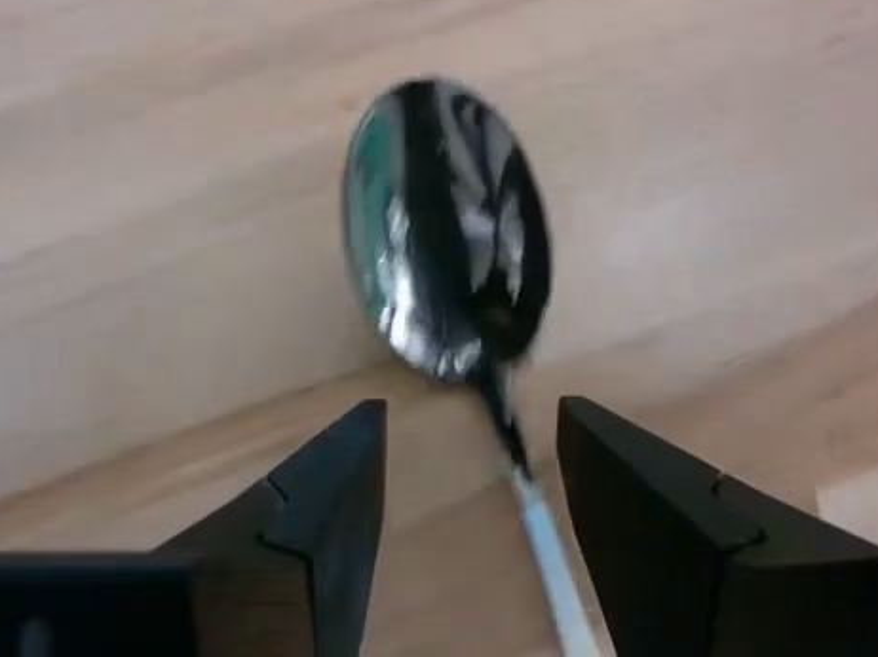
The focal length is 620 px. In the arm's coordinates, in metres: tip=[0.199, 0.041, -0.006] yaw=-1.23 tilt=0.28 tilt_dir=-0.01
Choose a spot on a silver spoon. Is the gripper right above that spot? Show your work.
Silver spoon: at (449, 230)
Spot straight below the gripper: (472, 416)
Error right in the image ≈ -0.007 m
Error up in the image ≈ 0.034 m
Image right, in the arm's axes = (cos(yaw), sin(yaw)) = (cos(-1.23), sin(-1.23)) = (0.334, -0.942)
Image up, in the arm's axes = (-sin(yaw), cos(yaw)) = (0.942, 0.334)
Move = error right * image right + error up * image up = -0.007 * (0.334, -0.942) + 0.034 * (0.942, 0.334) = (0.030, 0.018) m
Goal = tip + move = (0.199, 0.041) + (0.030, 0.018) = (0.229, 0.059) m
Length of the move = sqrt(0.030^2 + 0.018^2) = 0.035 m
Lined up (within 0.02 m)? 0.035 >= 0.02, so no
